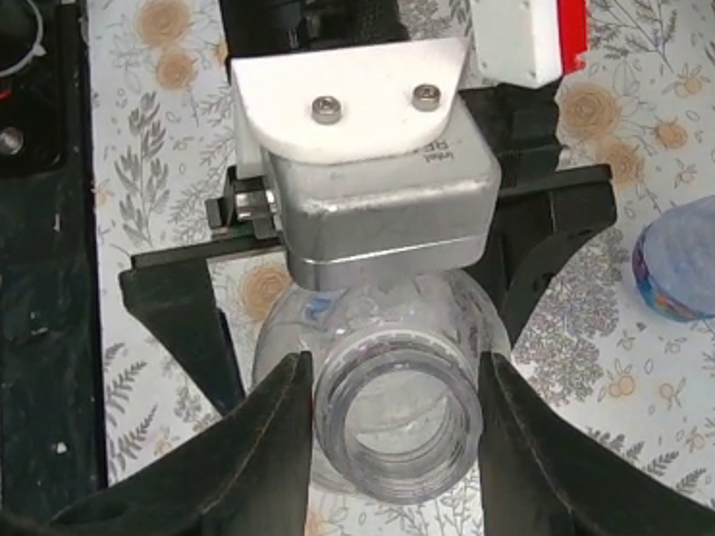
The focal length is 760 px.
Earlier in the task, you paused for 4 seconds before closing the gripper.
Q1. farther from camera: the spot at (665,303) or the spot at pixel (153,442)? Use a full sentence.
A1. In this photo, of the spot at (665,303) and the spot at pixel (153,442), the more distant one is the spot at pixel (153,442).

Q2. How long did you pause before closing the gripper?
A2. 4 seconds

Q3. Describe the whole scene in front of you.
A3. A black gripper with a silver camera module and white bracket has its fingers around a clear, round-mouthed container. Below is a white surface with a floral and leaf pattern in grey and orange. A pale blue rounded object with a colorful band is partly visible on the right, and a dark surface runs along the left.

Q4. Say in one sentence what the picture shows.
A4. The picture shows a black robotic gripper at a clear container with a round mouth, above a floral-patterned surface.

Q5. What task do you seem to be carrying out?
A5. Handling a clear plastic container

